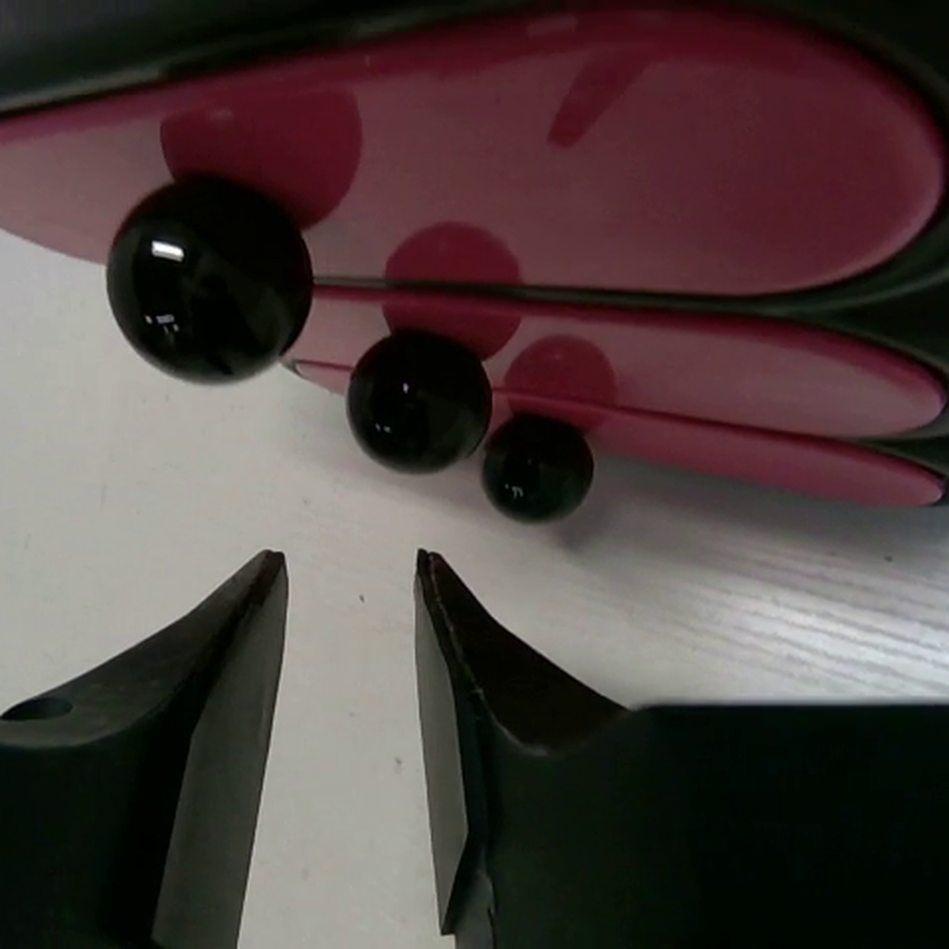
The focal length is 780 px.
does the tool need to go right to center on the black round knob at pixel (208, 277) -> No.
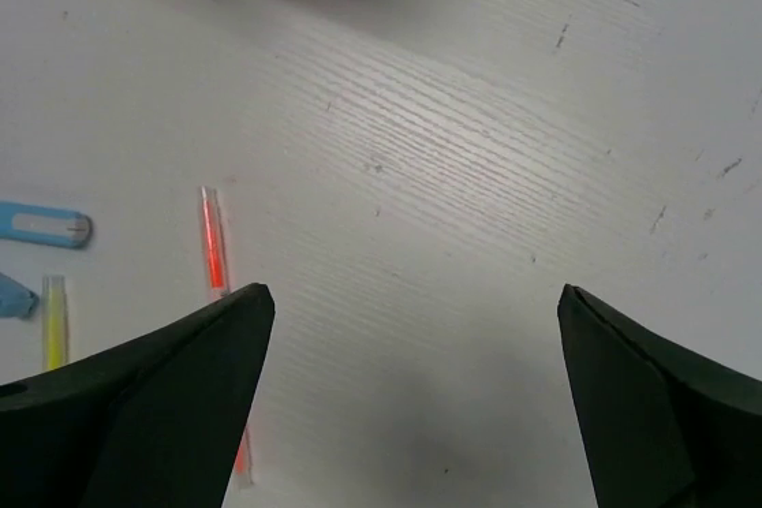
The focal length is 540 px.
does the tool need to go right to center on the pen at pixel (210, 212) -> No.
